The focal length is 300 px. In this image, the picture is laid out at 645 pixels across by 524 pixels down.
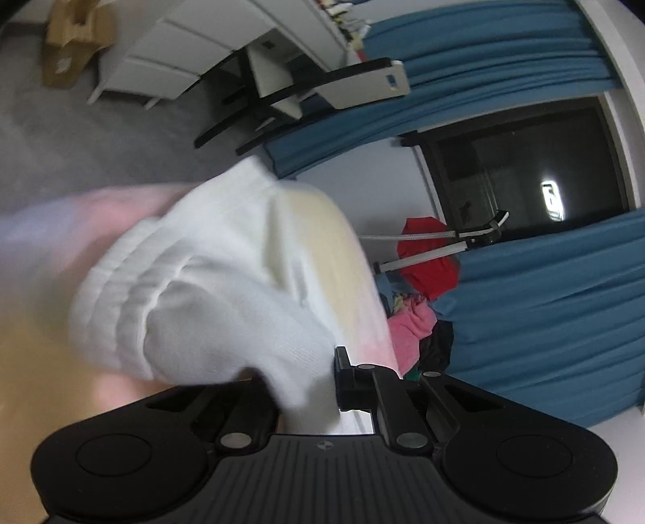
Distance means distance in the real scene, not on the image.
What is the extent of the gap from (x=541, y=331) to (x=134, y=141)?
2.419 metres

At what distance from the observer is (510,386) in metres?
1.650

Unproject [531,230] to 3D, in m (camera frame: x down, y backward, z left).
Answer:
(-0.340, -1.607, -1.330)

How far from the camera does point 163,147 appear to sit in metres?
1.085

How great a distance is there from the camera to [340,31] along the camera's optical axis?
119.1 cm

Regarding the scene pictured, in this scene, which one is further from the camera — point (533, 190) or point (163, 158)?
point (533, 190)

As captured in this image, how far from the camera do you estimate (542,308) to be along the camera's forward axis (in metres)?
1.543

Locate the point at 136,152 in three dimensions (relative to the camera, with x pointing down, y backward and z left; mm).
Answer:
(-527, -954, 772)

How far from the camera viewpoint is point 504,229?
66.37 inches

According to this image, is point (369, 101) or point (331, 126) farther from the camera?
point (331, 126)

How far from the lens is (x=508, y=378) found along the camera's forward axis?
1.674 meters

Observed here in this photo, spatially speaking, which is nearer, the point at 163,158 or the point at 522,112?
the point at 163,158

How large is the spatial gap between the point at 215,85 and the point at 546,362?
275.6 centimetres

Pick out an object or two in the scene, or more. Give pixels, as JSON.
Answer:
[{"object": "dark window", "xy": [524, 169]}, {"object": "drying rack", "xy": [435, 250]}, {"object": "white knit garment", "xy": [209, 290]}, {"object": "cardboard box", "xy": [72, 40]}]

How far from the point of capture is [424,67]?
4.936 feet

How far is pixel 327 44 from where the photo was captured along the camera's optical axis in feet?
3.342

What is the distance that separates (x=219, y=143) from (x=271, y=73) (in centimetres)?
47.5

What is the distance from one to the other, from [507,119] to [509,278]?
3.515ft
